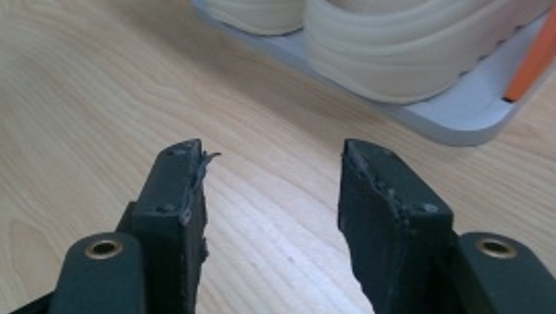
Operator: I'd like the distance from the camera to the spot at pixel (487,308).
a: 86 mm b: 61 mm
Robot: b
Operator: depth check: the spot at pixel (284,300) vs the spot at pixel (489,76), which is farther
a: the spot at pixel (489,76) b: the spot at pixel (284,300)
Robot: a
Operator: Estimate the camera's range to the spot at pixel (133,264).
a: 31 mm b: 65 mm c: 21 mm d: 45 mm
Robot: b
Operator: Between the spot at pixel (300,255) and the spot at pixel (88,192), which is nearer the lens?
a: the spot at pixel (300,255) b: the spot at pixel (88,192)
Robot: a
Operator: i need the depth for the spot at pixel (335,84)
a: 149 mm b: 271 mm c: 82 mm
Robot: b
